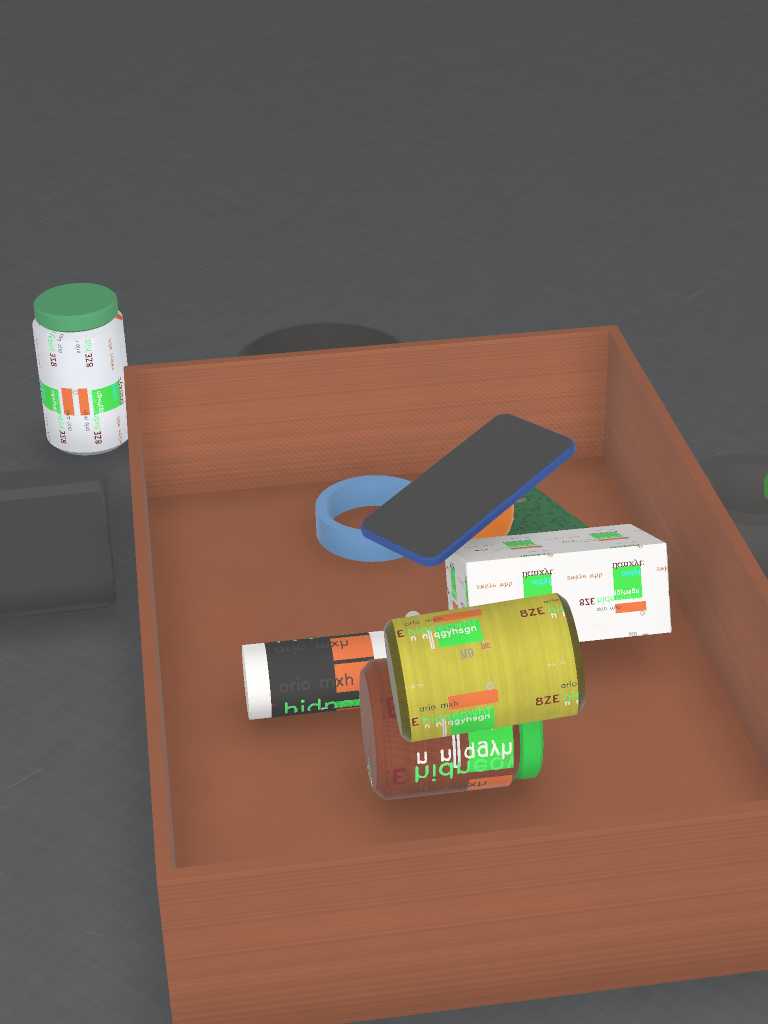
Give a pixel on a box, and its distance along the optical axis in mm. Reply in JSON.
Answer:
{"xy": [576, 567], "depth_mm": 1271}

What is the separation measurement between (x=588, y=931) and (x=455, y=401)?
59.3 cm

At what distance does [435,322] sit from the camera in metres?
1.810

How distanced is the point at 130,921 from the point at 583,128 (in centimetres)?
141.1

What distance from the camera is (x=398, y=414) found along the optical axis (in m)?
1.525

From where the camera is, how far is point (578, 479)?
1.541m

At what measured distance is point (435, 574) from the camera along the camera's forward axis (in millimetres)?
1423

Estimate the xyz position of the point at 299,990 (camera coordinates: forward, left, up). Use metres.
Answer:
(1.022, 0.046, -0.262)

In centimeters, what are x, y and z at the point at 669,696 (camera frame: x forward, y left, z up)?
(128.6, -19.7, -12.7)

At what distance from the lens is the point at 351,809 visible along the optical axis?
1191 mm

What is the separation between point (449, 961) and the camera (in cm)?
102.8

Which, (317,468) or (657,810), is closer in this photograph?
(657,810)

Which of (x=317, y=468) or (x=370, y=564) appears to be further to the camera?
(x=317, y=468)

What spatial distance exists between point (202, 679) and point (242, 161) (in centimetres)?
102.9

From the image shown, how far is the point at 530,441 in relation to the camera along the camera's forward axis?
1368 mm

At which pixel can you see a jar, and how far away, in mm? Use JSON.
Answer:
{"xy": [81, 367], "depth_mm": 1549}

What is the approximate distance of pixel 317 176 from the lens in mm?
2148

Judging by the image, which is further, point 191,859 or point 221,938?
point 191,859

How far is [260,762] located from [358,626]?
168mm
